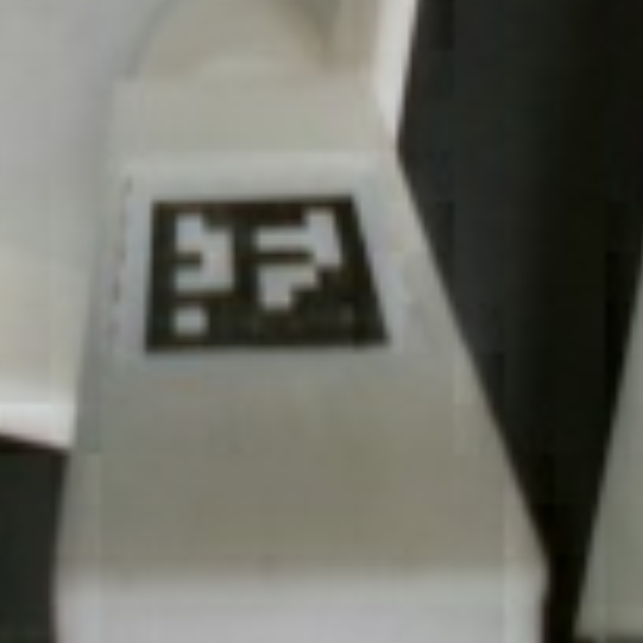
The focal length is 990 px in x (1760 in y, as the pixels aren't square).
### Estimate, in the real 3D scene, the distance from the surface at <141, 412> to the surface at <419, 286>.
2.3 cm

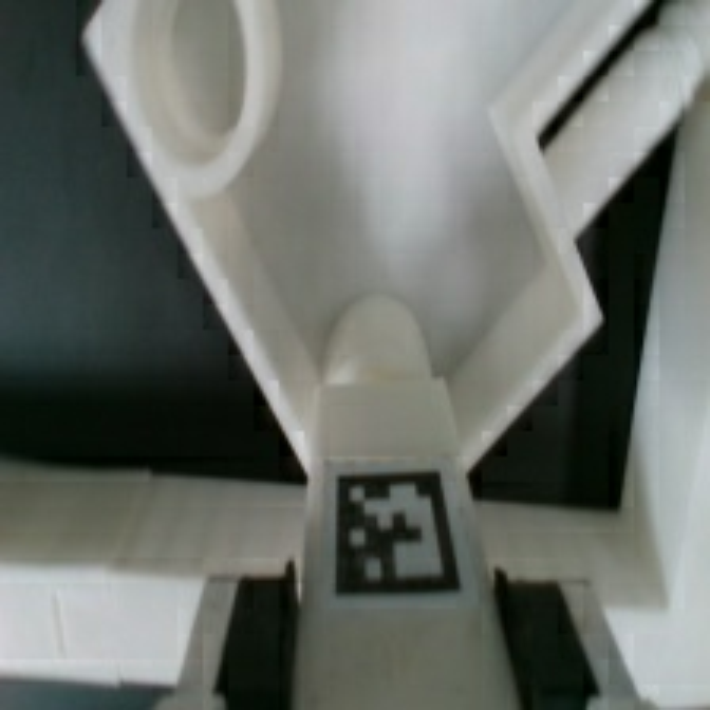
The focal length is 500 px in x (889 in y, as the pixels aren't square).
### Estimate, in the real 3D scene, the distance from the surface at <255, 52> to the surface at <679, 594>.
13.3 cm

